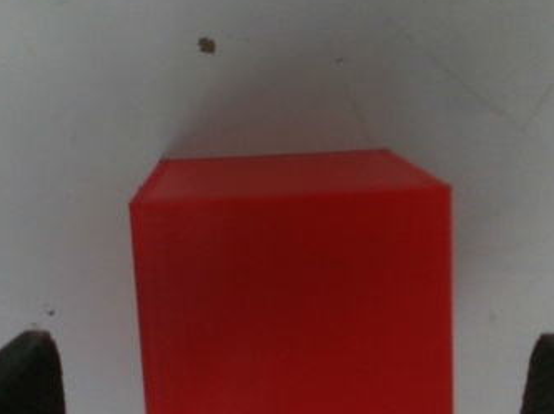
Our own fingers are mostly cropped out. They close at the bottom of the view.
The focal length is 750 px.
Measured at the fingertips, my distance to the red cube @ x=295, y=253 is 2.3 centimeters.
